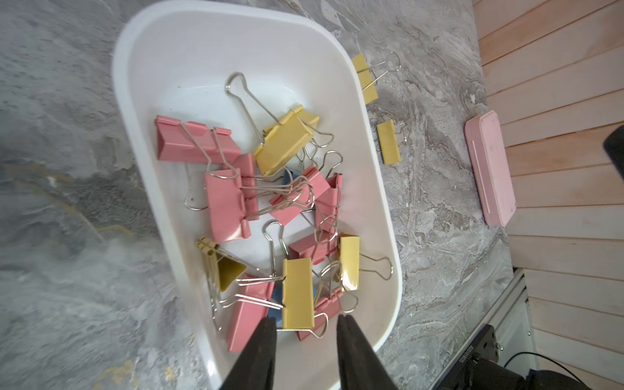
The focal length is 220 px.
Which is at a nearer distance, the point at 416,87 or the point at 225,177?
the point at 225,177

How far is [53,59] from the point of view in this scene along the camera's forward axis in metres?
0.134

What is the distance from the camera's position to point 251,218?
6.50 inches

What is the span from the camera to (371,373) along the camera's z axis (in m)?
0.062

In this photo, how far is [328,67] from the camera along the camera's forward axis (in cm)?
17.2

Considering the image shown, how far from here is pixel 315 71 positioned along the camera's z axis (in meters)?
0.177

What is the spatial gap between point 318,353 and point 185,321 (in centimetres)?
11.4

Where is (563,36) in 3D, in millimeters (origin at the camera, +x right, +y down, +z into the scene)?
(473, -281, 404)

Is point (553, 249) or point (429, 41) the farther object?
point (553, 249)

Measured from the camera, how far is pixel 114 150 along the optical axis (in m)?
0.147

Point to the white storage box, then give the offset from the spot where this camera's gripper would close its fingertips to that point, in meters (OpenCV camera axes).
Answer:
[142, 142], offset (-0.077, -0.076, 0.008)

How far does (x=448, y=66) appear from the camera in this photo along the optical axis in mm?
385

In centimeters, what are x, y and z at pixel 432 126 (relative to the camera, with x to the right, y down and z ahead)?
(20.1, -10.9, 35.0)

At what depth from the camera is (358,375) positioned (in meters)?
0.062

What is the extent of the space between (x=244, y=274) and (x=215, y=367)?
69 mm

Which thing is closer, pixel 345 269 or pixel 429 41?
pixel 345 269

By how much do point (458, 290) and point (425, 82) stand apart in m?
0.325

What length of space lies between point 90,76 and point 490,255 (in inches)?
24.46
